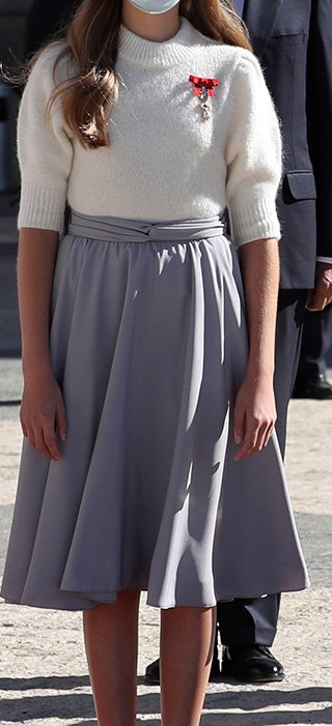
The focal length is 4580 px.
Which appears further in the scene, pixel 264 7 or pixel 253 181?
pixel 264 7

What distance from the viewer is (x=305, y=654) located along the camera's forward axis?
10.4 metres

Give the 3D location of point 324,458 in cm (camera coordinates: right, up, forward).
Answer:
(53, -32, 1531)

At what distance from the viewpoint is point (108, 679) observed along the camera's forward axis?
7.61 m

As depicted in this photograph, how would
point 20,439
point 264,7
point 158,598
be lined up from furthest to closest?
1. point 20,439
2. point 264,7
3. point 158,598

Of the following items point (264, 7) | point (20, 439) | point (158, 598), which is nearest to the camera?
point (158, 598)

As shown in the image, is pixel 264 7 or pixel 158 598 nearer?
pixel 158 598

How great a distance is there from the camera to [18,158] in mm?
7870

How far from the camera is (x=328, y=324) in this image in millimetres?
18388

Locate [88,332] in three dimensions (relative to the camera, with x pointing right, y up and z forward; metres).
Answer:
(-0.13, 0.05, 7.55)

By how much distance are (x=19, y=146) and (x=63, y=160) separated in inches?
5.4

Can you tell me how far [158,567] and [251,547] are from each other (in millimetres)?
336

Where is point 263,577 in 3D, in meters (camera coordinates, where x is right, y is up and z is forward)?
(0.16, -0.36, 7.71)

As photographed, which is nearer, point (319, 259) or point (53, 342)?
point (53, 342)

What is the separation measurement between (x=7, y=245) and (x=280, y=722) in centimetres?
2241

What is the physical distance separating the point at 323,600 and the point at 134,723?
3674 mm

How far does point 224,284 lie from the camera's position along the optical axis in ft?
25.1

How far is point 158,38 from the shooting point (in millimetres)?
7728

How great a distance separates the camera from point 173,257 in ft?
24.9

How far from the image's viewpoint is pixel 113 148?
7.54m

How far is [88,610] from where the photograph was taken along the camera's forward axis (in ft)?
25.0

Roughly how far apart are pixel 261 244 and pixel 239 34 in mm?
390

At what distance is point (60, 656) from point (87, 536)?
3.03 meters
